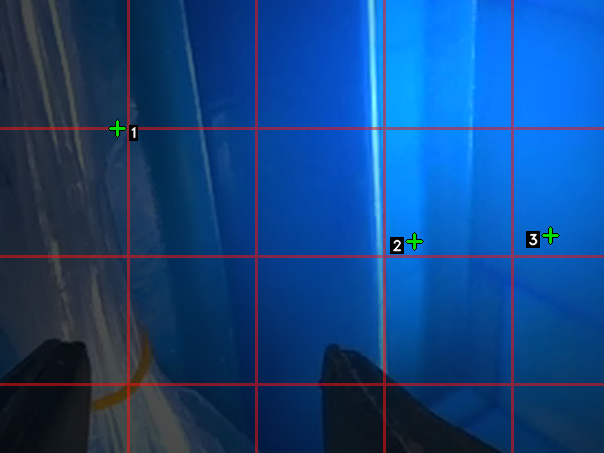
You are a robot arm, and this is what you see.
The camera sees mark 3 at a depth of 23.0 centimeters.
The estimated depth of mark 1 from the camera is 17.2 centimeters.
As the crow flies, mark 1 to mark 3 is 11.9 centimeters.
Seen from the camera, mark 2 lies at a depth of 24.4 centimeters.
